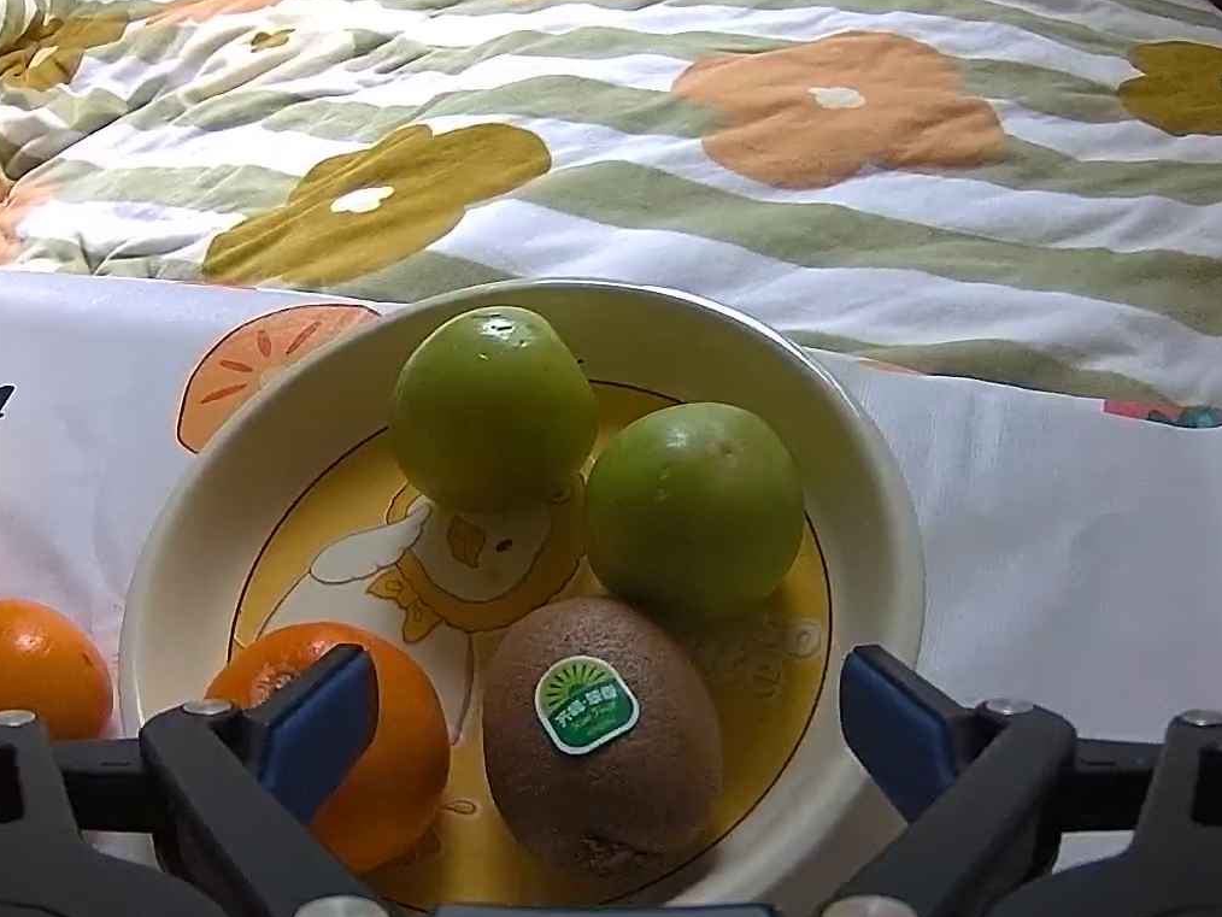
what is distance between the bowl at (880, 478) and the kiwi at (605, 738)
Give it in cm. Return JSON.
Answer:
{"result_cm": 9.0}
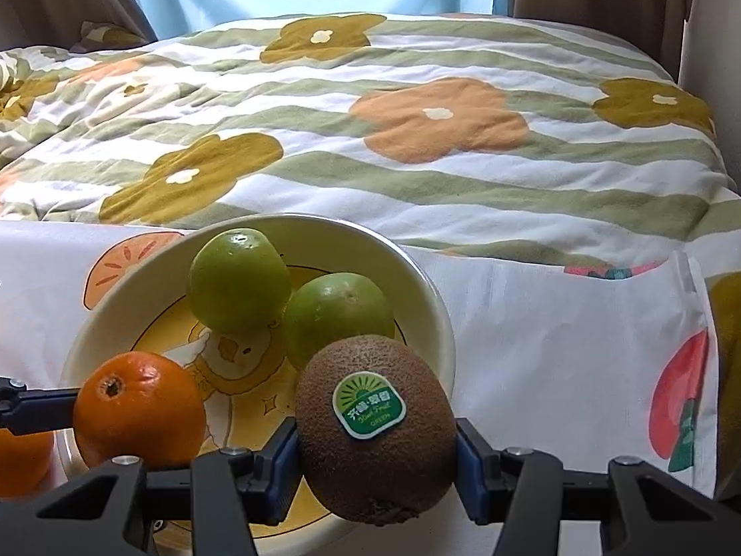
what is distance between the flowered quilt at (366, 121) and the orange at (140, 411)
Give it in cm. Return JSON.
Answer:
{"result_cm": 67.7}
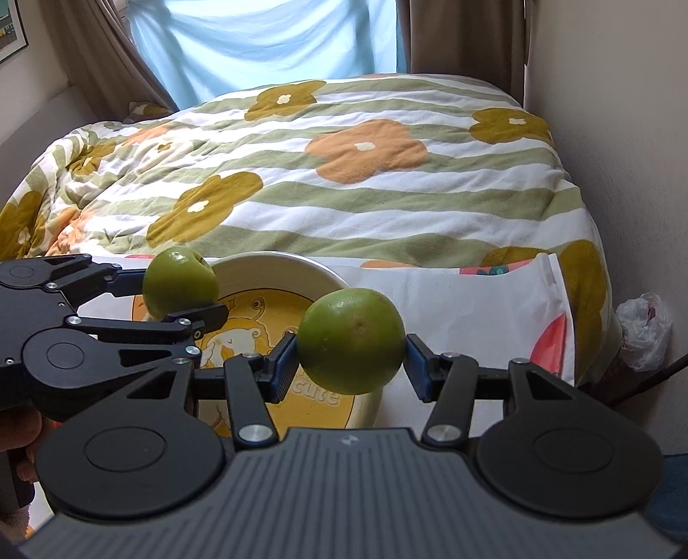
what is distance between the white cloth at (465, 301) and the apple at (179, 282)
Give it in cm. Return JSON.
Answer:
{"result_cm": 20.4}
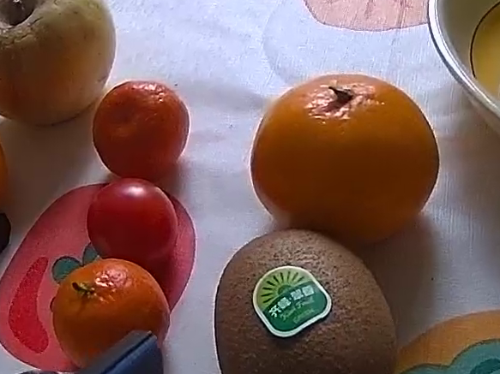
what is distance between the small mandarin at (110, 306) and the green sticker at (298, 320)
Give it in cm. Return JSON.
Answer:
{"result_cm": 6.3}
